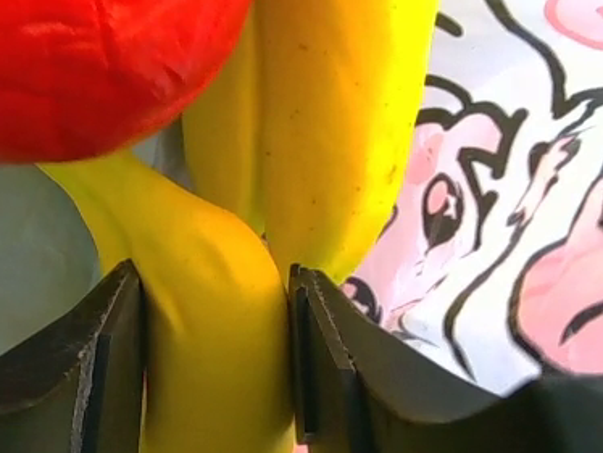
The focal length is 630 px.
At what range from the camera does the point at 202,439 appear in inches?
4.79

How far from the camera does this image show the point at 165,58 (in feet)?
0.294

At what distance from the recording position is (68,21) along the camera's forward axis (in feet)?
0.264

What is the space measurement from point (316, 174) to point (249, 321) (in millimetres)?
31

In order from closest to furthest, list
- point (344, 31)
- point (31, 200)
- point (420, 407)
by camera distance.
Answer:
point (420, 407)
point (344, 31)
point (31, 200)

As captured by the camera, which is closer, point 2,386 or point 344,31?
point 2,386

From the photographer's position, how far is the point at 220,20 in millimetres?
94

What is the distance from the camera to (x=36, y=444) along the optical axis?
61 mm

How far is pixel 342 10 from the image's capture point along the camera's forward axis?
0.109 m

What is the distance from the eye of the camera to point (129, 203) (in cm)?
12.2

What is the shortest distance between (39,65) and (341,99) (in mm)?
54

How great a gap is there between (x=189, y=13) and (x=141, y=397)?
7.5cm

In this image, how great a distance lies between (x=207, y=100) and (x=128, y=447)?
6.6cm

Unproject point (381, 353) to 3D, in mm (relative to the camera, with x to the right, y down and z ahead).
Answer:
(11, 18, 94)

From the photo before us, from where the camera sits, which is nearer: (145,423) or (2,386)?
(2,386)

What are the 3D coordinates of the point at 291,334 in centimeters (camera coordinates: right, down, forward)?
(-0.2, 2.2, 12.9)

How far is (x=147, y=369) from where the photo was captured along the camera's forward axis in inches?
4.91

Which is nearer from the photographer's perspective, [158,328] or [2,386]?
[2,386]

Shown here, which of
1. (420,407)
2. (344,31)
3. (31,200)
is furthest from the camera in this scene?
(31,200)

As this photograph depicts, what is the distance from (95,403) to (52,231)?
0.219 ft

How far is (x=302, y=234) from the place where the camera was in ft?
0.415

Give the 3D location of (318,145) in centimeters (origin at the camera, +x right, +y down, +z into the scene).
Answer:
(0.3, -1.5, 11.9)

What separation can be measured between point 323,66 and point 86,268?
0.076 metres
